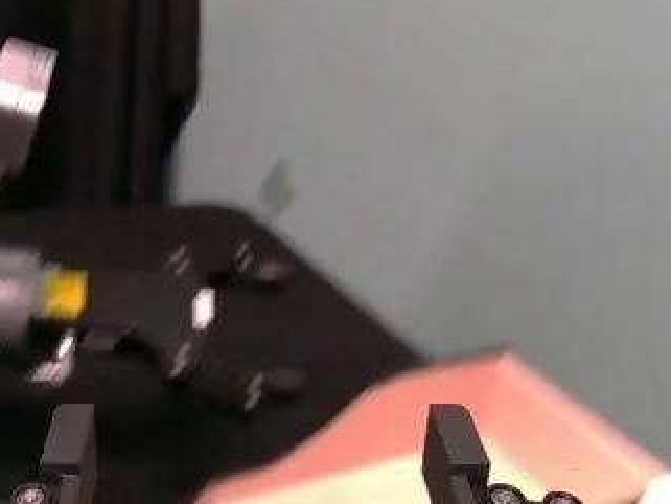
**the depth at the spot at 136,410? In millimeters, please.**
589 mm.

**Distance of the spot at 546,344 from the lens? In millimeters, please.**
640 mm.

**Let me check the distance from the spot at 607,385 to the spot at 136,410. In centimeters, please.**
32.5 cm.

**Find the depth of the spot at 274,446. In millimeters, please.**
588 mm.

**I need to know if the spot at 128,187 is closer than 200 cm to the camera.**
Yes.

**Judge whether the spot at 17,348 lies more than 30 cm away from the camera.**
Yes.

